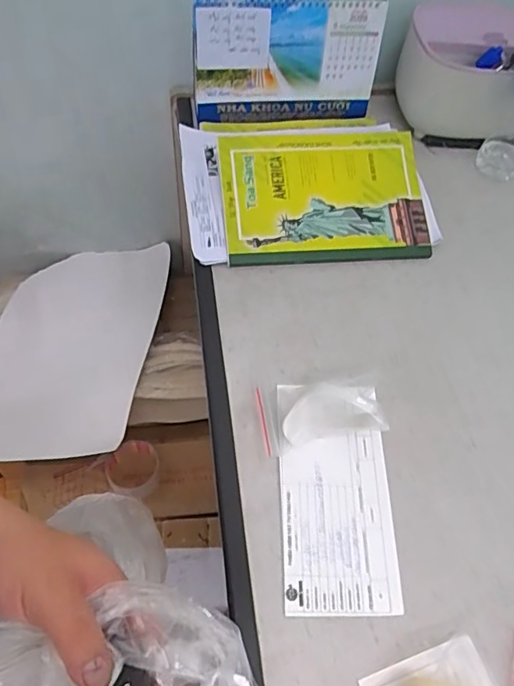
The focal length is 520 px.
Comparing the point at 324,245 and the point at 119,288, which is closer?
the point at 324,245

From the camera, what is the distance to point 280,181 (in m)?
0.638

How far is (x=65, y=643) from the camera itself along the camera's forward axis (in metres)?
0.260

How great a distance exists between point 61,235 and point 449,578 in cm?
83.8

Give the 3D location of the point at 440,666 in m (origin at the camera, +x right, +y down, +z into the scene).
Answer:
(0.146, 0.257, 0.412)

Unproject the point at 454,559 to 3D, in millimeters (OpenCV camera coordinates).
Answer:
(174, 191, 458)

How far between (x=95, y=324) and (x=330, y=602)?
2.089 feet

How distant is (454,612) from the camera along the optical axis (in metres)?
0.435

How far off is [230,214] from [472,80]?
368 mm

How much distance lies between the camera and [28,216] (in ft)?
2.962

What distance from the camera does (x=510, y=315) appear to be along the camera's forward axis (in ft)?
1.949

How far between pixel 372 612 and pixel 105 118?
0.753 meters

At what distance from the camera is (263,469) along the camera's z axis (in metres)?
0.485

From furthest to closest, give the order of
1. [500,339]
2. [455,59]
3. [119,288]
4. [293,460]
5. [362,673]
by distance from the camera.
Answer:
1. [119,288]
2. [455,59]
3. [500,339]
4. [293,460]
5. [362,673]

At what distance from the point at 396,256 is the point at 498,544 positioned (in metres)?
0.332

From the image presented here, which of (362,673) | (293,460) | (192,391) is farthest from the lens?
(192,391)

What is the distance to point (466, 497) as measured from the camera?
488 millimetres

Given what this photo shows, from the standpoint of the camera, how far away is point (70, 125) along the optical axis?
771mm

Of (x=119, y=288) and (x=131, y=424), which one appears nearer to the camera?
(x=131, y=424)

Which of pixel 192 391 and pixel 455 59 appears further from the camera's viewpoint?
pixel 192 391

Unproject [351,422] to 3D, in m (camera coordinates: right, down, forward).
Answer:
(0.089, 0.075, 0.493)

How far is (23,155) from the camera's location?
79.9 centimetres

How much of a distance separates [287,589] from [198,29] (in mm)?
637
